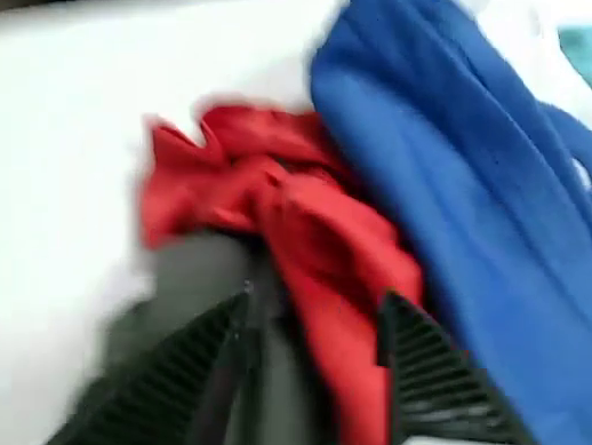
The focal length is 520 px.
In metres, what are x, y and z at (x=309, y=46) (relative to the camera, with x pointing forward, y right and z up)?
(0.296, 0.007, 0.100)

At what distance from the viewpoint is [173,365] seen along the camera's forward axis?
0.098m

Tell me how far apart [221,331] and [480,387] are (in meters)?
0.051

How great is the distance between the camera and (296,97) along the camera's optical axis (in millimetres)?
283

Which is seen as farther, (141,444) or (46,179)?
(46,179)

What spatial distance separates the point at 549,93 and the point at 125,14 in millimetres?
244

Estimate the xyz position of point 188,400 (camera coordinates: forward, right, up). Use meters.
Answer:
(0.091, -0.019, -0.031)

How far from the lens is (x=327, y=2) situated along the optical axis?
0.310m

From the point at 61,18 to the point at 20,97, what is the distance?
0.056 m

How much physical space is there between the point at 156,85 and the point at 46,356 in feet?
0.490

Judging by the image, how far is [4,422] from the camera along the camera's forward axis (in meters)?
0.214

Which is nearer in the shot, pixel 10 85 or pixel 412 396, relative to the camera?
pixel 412 396

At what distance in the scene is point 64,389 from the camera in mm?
222

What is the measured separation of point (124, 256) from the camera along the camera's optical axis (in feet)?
0.814

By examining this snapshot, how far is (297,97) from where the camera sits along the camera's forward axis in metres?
0.283

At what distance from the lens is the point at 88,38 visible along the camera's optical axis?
0.953 ft

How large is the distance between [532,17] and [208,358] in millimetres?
303

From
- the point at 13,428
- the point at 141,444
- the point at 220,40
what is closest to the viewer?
the point at 141,444

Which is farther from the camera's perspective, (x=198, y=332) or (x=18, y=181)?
(x=18, y=181)

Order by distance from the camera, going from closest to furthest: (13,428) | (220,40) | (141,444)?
(141,444) → (13,428) → (220,40)

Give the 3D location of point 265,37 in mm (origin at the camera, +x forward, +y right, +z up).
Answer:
(298, -17, 107)

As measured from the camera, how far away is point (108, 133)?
0.885ft

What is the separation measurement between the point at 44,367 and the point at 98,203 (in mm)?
81
